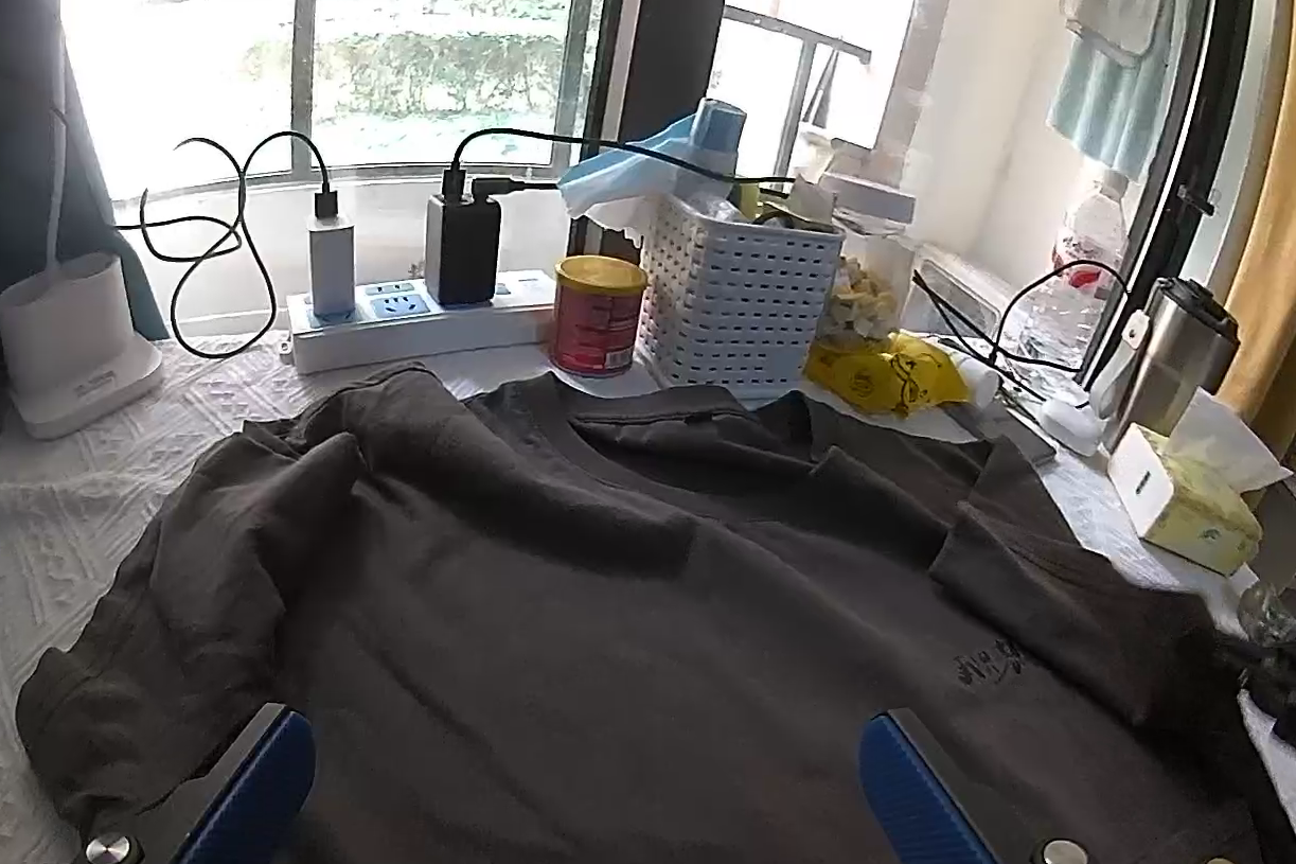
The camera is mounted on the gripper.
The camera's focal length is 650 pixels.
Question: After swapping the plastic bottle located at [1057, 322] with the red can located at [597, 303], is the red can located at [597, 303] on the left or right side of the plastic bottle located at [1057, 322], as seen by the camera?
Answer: right

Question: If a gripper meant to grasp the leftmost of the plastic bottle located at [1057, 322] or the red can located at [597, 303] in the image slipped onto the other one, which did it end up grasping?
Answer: the plastic bottle

